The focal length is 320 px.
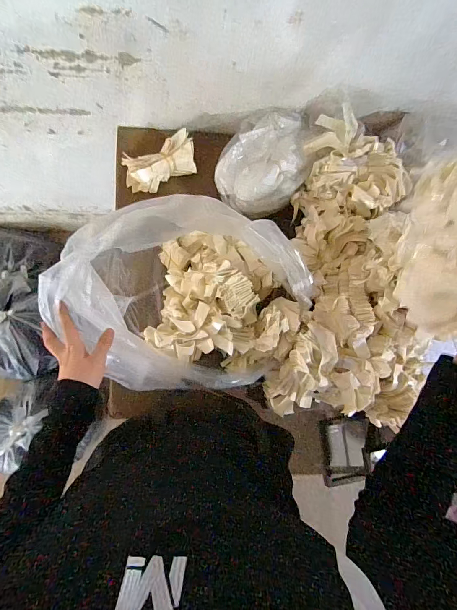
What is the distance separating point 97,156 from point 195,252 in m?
0.435

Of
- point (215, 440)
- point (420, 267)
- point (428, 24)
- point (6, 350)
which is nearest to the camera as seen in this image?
point (420, 267)

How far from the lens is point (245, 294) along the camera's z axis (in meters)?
0.664

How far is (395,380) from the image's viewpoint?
26.05 inches

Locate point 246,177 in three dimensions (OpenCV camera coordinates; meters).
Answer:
(0.040, -0.278, 0.704)

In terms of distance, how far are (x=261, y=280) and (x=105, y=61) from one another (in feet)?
1.706

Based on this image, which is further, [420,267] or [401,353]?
[401,353]

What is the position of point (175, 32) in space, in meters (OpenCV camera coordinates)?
(-0.093, -0.481, 0.570)

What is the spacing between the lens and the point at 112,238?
1.528 feet

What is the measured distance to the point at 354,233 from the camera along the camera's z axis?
0.703 m

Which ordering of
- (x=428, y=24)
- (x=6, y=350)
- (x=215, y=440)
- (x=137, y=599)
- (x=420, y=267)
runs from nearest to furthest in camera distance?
(x=137, y=599) < (x=420, y=267) < (x=215, y=440) < (x=428, y=24) < (x=6, y=350)

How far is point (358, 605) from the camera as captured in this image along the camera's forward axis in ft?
0.663

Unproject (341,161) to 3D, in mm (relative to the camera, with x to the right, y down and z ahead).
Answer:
(239, -305, 687)

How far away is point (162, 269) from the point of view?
2.480 feet

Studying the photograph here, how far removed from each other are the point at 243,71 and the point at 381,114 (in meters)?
0.368

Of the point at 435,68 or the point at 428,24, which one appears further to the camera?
the point at 435,68

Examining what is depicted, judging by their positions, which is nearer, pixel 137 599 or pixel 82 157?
pixel 137 599

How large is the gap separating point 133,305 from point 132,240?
0.272 m

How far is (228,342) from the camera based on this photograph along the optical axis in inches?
25.75

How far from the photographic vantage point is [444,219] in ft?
1.014

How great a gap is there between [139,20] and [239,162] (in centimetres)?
29.1

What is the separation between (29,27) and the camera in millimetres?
550

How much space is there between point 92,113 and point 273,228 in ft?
1.725
